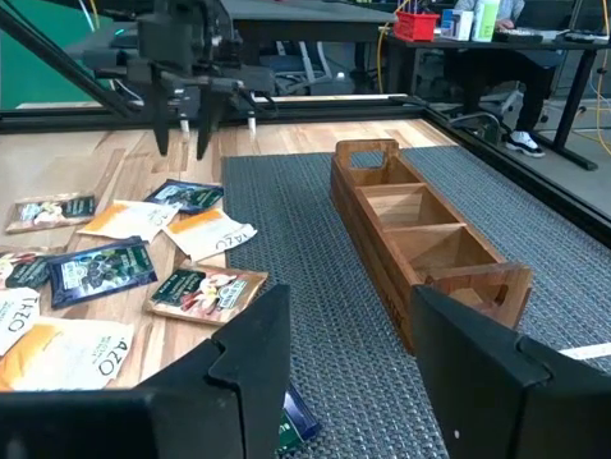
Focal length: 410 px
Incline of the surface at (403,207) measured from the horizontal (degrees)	71
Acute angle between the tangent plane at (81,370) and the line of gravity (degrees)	89
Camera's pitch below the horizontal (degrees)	32
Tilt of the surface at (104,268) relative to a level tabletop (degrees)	2
